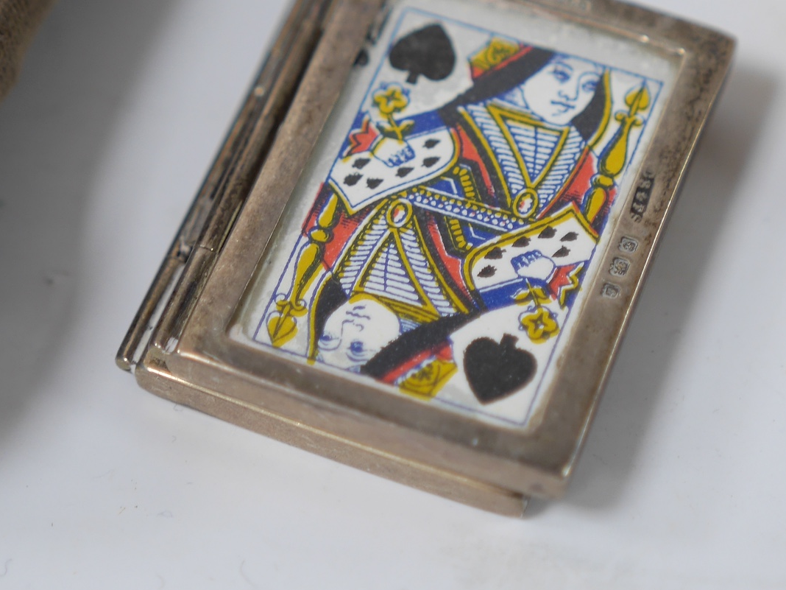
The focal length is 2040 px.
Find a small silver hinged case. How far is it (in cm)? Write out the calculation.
Position in the image: (430, 222)
Edges: (257, 430), (613, 3)
Size in the image = √((613 - 257)² + (430 - 3)²) = 556 px
Real size ≈ 4.8 cm
Distance from the camera = focal length · real size / size in the image = 2040 · 4.8 / 556 = 17.6 cm
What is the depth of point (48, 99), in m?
0.19
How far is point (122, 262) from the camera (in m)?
0.18
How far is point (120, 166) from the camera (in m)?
0.19
